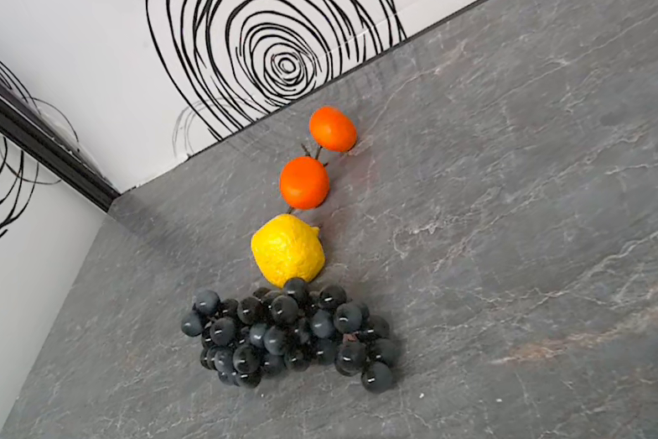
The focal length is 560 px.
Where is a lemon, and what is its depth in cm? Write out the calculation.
Position in the image: (289, 253)
Edge pixels: (255, 257), (319, 241)
Size in pixels = √((319 − 255)² + (257 − 241)²) = 66 px
Real size ≈ 5.1 cm
Depth = focal length × real size / size in pixels = 560 × 5.1 / 66 = 43.3 cm
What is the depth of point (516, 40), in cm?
43.2
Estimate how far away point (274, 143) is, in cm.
62.4
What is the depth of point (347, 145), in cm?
49.7
